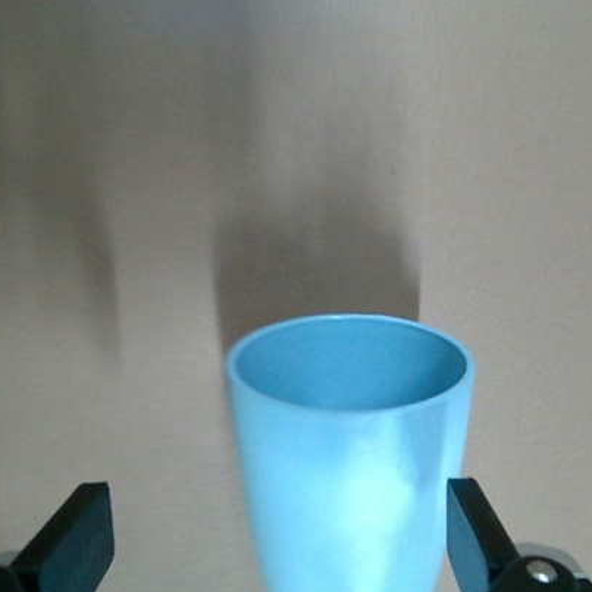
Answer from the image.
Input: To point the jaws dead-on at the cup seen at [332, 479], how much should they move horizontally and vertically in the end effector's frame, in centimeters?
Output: Right by 1.5 cm; up by 0.8 cm
